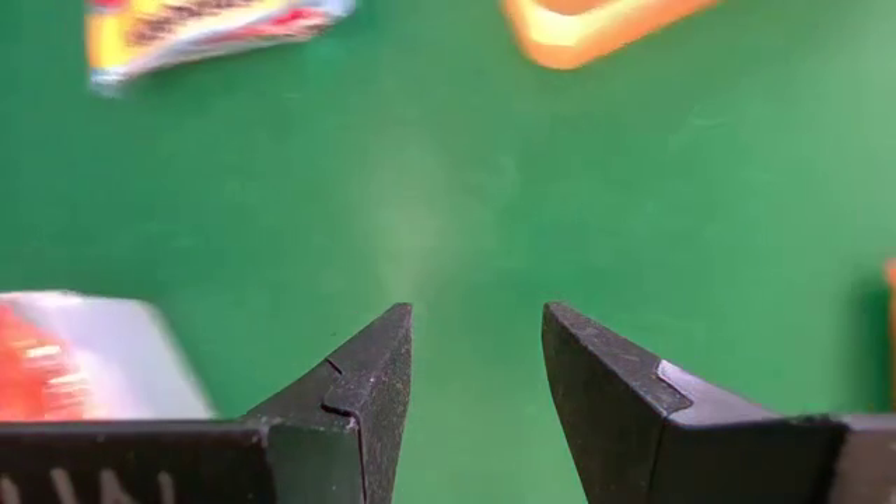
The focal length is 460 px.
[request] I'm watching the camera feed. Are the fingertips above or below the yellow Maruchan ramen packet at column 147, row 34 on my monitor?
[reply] Below.
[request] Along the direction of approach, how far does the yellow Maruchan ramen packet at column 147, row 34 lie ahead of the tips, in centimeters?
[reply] Around 17.3 cm.
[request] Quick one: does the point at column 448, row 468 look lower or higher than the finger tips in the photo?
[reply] Lower.
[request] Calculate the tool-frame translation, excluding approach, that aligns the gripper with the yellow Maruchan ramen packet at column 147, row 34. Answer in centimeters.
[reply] 17.2 cm left; 8.1 cm up.
